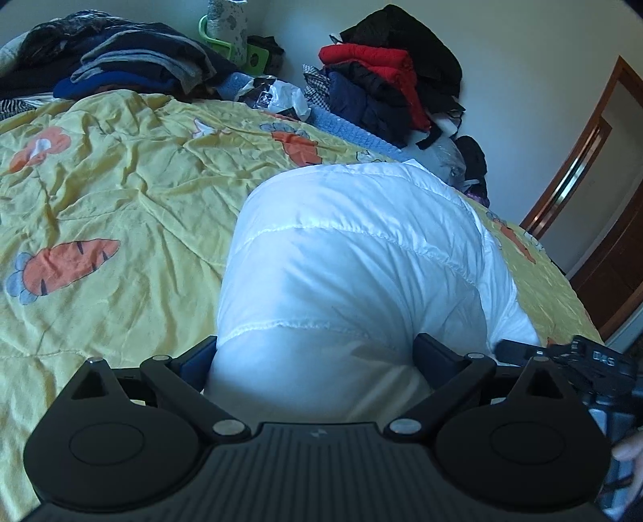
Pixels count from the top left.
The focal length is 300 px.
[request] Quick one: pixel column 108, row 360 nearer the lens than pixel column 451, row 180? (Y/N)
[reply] Y
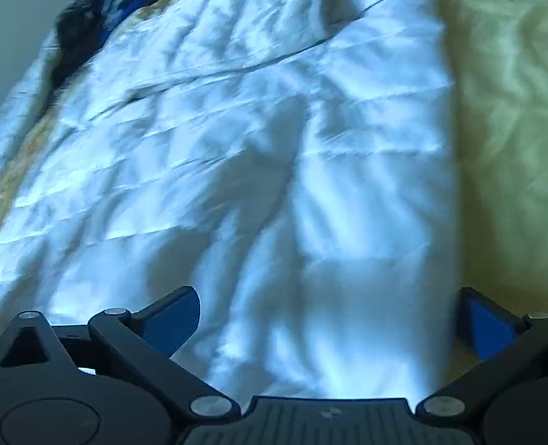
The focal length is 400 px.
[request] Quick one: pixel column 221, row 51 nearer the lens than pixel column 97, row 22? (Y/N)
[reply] Y
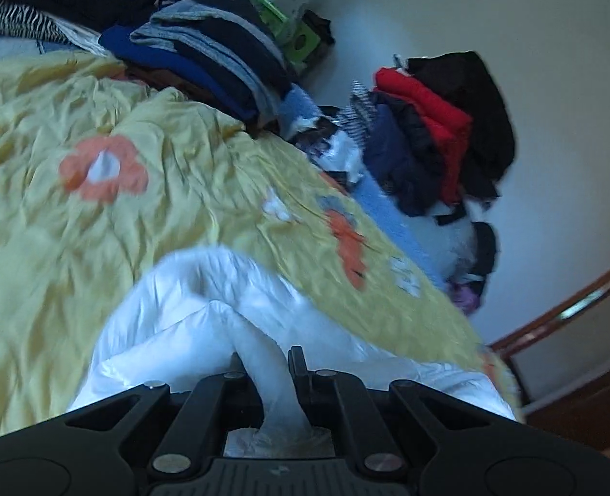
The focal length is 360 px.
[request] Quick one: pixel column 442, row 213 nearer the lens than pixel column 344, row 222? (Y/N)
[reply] N
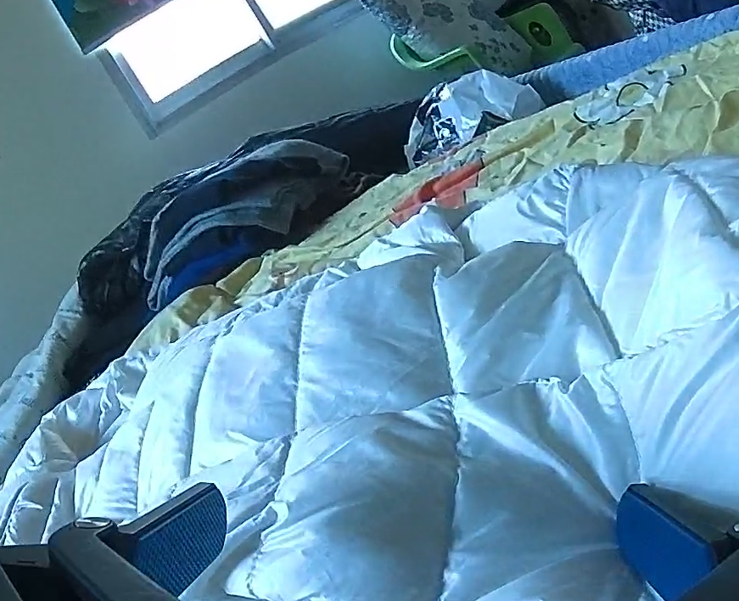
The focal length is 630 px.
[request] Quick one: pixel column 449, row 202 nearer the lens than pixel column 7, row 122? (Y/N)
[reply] Y
